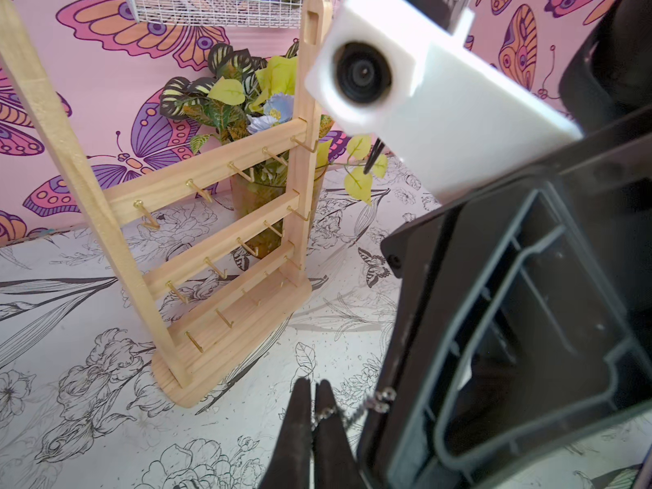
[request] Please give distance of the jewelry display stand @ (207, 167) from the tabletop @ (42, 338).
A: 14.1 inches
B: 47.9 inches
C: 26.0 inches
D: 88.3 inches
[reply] A: 14.1 inches
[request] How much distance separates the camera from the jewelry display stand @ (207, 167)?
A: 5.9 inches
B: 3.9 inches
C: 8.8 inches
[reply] C: 8.8 inches
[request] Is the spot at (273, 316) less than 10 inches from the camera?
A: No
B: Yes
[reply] A: No
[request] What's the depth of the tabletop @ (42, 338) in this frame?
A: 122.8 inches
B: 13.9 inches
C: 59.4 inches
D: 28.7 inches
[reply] B: 13.9 inches
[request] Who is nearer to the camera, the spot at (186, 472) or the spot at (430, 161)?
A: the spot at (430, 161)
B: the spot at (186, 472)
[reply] A: the spot at (430, 161)
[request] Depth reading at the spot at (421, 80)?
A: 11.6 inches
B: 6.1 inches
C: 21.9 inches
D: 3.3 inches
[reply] D: 3.3 inches
